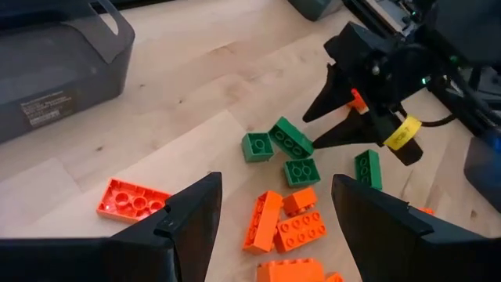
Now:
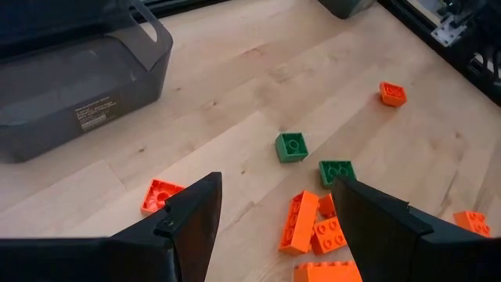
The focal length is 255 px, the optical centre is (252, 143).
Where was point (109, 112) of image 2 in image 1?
[64, 107]
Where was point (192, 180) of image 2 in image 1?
[154, 180]
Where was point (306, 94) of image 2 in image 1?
[274, 94]
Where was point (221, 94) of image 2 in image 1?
[187, 91]
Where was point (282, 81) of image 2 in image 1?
[251, 81]
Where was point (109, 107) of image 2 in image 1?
[63, 102]
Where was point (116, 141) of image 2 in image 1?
[71, 138]
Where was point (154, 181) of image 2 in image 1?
[113, 181]
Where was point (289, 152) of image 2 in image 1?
[254, 151]
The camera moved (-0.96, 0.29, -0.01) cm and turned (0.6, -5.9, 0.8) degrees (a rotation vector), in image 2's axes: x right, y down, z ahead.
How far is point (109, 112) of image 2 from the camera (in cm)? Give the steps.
Same point in image 1: (64, 107)
Lens distortion: small
Corrected for the turn = (64, 107) rotated by (-0.6, 5.9, -0.8) degrees = (102, 114)
Disparity in x = 102 - 109 = -7 px, too small to triangulate
Estimated depth ≈ 27.0 cm
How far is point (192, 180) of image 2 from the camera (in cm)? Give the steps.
Same point in image 1: (154, 180)
Lens distortion: small
Corrected for the turn = (154, 180) rotated by (-0.6, 5.9, -0.8) degrees = (183, 183)
Disparity in x = 183 - 192 = -9 px, too small to triangulate
Estimated depth ≈ 28.5 cm
